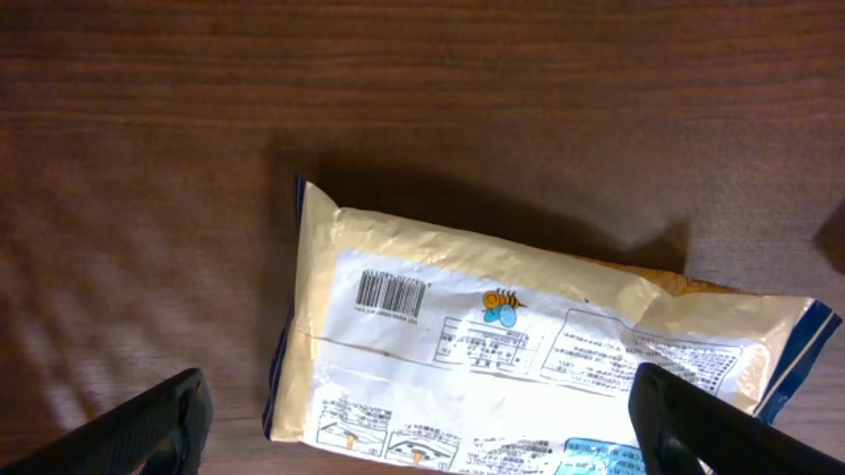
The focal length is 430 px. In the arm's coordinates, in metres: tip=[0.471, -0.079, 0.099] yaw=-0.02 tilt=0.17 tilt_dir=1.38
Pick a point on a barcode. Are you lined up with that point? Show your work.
Barcode: at (391, 292)
Spot straight below the gripper: (416, 272)
Gap right in the image ≈ -0.010 m
Gap up in the image ≈ -0.007 m
Image right, in the arm's axes = (cos(yaw), sin(yaw)) = (cos(-0.02), sin(-0.02)) = (1.000, -0.020)
Image up, in the arm's axes = (-sin(yaw), cos(yaw)) = (0.020, 1.000)
Move = gap right × image right + gap up × image up = -0.010 × (1.000, -0.020) + (-0.007) × (0.020, 1.000) = (-0.010, -0.007) m
Goal = tip + move = (0.471, -0.079) + (-0.010, -0.007) = (0.461, -0.086) m
Length of the move = √((-0.010)² + (-0.007)²) = 0.012 m
Lined up (within 0.02 m)? 0.012 < 0.02, so yes
